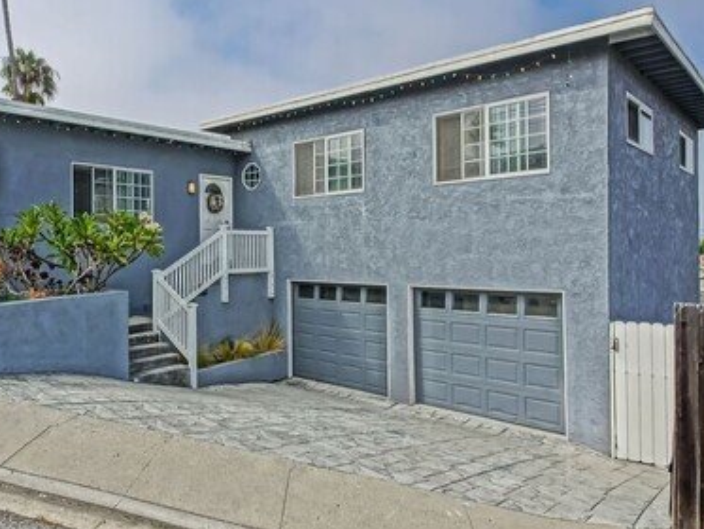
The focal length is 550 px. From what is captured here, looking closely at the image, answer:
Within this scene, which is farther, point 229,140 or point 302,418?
point 229,140

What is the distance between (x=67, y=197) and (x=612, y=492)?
389 inches

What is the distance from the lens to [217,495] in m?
3.99

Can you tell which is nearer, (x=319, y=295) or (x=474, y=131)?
(x=474, y=131)

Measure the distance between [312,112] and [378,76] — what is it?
1.90m

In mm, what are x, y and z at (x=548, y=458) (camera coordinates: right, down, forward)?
(2452, 2504, 7778)

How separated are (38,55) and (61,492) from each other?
24050 millimetres

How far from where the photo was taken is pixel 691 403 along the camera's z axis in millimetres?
4737

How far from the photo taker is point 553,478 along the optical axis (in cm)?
650

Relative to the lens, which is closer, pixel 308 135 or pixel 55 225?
pixel 55 225

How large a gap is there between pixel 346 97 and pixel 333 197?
2088mm

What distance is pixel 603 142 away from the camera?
30.3 ft

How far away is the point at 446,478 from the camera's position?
539 cm

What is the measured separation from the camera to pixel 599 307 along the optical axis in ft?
30.3

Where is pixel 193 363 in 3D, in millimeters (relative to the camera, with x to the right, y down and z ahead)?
(-2948, 1826, 9800)

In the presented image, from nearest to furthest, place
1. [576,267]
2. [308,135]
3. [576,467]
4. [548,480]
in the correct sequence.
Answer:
[548,480], [576,467], [576,267], [308,135]

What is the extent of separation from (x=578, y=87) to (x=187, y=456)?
8.20 metres

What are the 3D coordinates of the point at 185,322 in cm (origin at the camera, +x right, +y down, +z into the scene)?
(-315, 108, 996)

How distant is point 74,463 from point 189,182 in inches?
361

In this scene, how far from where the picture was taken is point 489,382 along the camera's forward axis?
10.2m

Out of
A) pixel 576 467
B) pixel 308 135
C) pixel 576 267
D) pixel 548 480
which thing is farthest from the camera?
pixel 308 135

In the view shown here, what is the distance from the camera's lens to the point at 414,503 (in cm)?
442

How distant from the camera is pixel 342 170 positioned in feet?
39.3
